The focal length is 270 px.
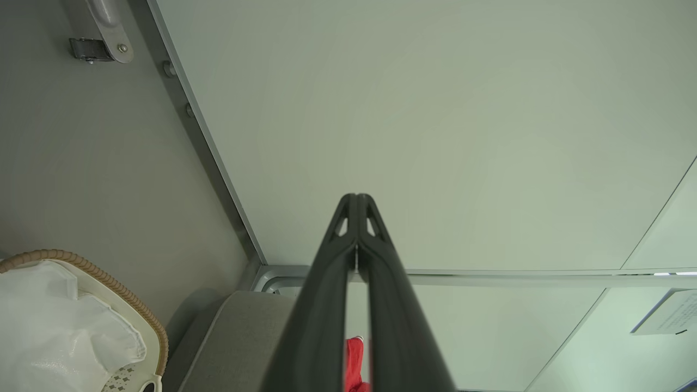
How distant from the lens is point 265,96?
57.6 centimetres

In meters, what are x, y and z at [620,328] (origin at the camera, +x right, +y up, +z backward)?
(0.948, -0.497, -0.860)

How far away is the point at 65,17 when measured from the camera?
0.400 metres

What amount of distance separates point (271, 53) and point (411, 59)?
0.275 metres

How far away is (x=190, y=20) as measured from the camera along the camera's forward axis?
504 mm

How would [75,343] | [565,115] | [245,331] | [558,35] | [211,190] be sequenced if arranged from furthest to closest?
1. [211,190]
2. [245,331]
3. [565,115]
4. [558,35]
5. [75,343]

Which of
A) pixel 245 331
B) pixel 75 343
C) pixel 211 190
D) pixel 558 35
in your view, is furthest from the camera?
pixel 211 190

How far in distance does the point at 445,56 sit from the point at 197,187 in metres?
0.672

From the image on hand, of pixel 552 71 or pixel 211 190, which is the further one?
pixel 211 190

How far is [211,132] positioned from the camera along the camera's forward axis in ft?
2.104

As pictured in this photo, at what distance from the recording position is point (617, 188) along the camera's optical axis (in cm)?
58.2

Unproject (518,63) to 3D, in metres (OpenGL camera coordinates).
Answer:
(0.312, 0.225, -0.474)

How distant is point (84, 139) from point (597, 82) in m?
0.923

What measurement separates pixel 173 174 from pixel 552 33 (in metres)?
0.827

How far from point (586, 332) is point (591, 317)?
10.5cm

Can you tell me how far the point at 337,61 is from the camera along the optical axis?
1.705 feet

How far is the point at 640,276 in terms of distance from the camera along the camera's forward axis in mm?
718

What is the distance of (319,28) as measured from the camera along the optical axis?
19.26 inches

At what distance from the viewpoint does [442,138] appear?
0.583 meters

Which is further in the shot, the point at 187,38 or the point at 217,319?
the point at 217,319

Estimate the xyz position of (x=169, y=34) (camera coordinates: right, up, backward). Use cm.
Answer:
(-36.7, 31.2, -52.4)

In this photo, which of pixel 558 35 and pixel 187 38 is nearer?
pixel 558 35

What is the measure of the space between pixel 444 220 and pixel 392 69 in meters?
0.414
